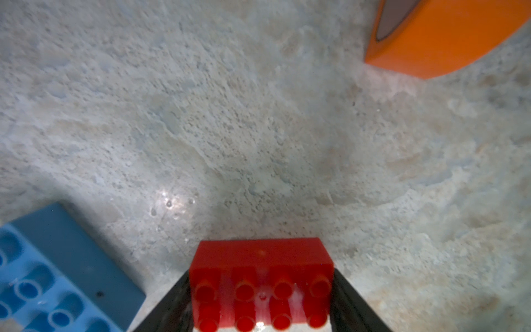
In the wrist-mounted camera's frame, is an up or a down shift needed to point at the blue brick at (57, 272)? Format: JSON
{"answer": "up"}

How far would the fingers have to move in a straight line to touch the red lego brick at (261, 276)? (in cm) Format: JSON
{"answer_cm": 1.7}

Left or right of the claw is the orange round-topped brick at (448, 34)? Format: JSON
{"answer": "right"}

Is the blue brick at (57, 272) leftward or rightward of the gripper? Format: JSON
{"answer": "left"}

